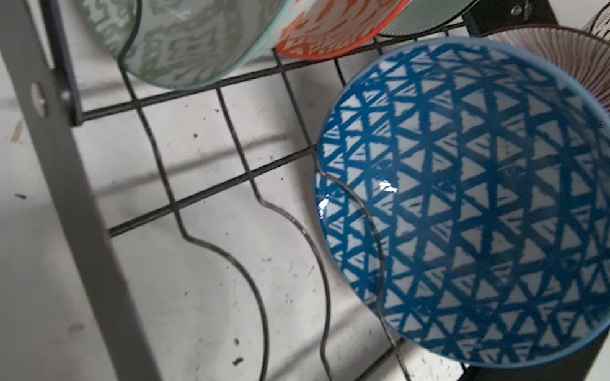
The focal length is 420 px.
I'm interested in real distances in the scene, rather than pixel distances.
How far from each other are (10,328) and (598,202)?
195 millimetres

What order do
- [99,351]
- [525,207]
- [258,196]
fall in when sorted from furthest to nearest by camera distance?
[258,196] > [525,207] > [99,351]

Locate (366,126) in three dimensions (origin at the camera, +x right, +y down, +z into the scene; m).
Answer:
(0.026, -0.027, 0.185)

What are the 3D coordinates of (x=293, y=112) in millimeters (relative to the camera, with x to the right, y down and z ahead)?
(-7, -38, 213)

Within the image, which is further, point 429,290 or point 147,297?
point 429,290

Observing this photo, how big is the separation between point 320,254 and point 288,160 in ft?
0.150

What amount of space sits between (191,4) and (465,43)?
0.333 feet

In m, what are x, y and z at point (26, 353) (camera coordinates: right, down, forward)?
(-0.091, 0.049, 0.131)

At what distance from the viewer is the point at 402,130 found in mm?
184

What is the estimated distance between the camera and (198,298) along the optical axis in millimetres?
166

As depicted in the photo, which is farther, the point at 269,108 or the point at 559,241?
the point at 269,108

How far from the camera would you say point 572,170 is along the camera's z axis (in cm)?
15.2

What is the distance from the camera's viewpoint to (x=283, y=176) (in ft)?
0.663

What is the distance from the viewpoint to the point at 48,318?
136 mm

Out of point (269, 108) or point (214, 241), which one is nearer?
point (214, 241)

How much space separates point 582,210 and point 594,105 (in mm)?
38

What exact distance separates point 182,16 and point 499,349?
170mm

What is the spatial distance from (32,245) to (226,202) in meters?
0.074

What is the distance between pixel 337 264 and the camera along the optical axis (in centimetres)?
20.0

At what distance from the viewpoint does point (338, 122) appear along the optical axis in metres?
0.185

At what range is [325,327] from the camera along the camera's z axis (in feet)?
0.653

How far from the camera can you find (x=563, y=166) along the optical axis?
0.503ft

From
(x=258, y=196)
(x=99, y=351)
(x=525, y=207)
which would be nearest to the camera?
(x=99, y=351)
